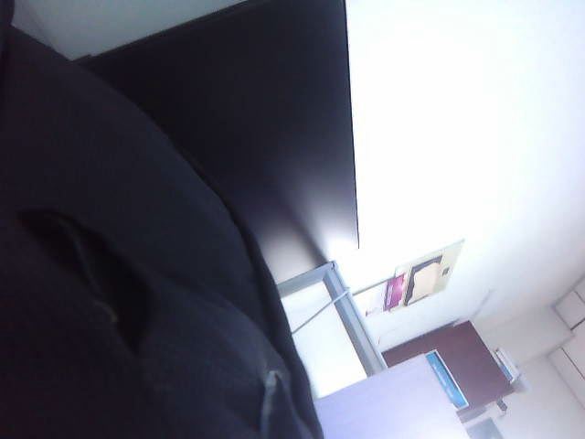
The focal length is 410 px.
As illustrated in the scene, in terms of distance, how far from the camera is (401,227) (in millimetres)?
1134

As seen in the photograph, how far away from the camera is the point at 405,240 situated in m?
1.199

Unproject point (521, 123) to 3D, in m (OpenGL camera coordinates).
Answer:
(0.521, 0.228, -0.984)

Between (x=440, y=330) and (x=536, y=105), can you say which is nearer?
(x=536, y=105)

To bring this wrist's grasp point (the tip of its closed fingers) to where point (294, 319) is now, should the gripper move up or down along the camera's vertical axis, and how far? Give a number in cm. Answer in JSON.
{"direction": "down", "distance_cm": 19.4}

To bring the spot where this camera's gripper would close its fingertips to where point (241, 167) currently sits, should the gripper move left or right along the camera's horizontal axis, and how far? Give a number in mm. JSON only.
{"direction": "left", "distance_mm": 70}

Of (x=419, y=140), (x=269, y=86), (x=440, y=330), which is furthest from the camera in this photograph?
(x=440, y=330)

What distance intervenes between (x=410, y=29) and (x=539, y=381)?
232.0 cm

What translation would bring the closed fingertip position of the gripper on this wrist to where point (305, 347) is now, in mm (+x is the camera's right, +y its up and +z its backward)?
(22, -250, -845)

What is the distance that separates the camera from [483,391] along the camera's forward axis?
5.832ft

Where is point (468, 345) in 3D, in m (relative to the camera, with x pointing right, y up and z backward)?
(0.759, -0.562, -1.882)

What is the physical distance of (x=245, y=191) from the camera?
1.965 feet

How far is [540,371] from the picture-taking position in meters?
2.318

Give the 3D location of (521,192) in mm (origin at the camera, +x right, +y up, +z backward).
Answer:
(658, 84, -1241)

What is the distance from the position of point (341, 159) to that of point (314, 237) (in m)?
0.185

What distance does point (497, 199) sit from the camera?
4.001 feet

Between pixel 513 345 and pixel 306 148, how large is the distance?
2.180 metres

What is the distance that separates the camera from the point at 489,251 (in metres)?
1.472

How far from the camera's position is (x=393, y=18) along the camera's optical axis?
635 mm

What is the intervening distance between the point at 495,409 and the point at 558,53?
1770mm

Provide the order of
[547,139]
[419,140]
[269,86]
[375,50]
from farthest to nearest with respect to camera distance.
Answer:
1. [547,139]
2. [419,140]
3. [375,50]
4. [269,86]

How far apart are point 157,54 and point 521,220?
4.360 ft

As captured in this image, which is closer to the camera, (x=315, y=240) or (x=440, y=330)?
(x=315, y=240)

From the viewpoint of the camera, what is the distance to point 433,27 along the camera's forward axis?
680 millimetres

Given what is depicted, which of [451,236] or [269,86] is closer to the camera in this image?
[269,86]

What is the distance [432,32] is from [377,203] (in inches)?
16.39

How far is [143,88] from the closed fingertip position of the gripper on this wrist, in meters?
0.398
